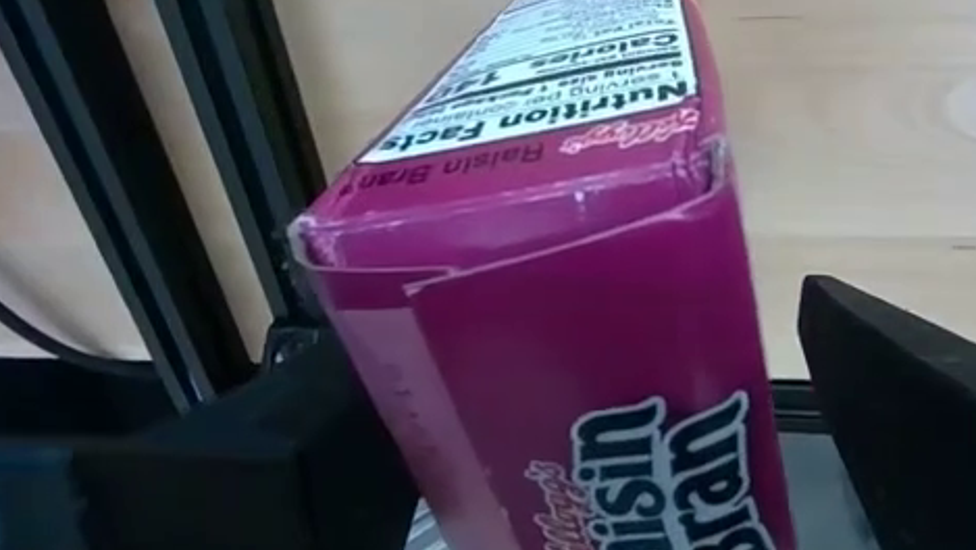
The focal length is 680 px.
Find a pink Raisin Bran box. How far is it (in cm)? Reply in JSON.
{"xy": [519, 244], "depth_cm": 5.6}
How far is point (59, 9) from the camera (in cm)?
18.5
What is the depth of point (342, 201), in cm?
6.3
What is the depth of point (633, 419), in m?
0.062
